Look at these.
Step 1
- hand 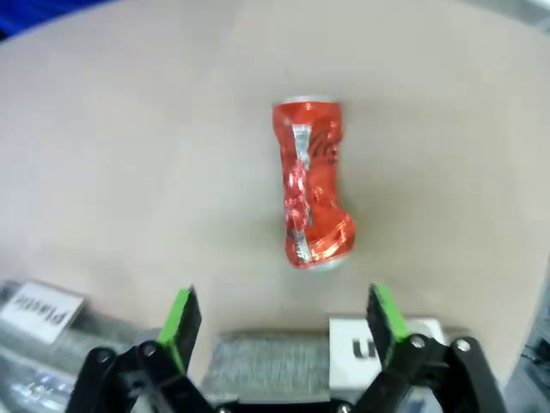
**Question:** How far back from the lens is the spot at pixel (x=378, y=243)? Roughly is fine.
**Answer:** 10 inches

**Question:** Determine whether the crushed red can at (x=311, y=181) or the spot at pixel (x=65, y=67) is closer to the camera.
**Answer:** the crushed red can at (x=311, y=181)

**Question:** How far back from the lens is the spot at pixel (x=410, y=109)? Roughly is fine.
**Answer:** 10 inches

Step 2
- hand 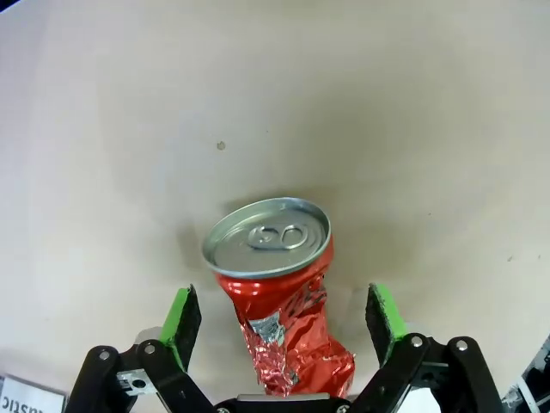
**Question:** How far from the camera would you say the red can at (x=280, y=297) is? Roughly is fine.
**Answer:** 5 inches

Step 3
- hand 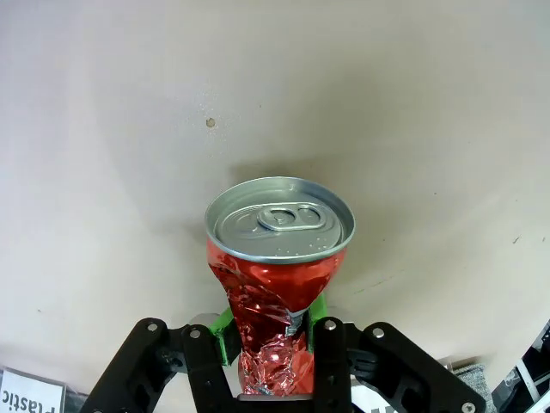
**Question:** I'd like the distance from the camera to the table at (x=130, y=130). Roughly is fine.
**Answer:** 5 inches

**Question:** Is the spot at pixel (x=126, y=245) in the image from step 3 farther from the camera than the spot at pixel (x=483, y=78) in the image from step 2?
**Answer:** yes

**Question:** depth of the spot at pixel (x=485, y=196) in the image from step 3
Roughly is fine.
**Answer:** 6 inches

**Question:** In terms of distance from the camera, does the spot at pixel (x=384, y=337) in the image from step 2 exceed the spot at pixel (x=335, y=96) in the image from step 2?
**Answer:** no

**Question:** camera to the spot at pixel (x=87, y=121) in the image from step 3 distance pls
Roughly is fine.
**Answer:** 5 inches

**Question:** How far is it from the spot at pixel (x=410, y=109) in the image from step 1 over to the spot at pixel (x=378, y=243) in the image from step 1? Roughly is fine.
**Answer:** 5 inches

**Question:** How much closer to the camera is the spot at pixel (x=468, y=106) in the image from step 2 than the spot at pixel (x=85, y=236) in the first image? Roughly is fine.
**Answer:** 7 inches

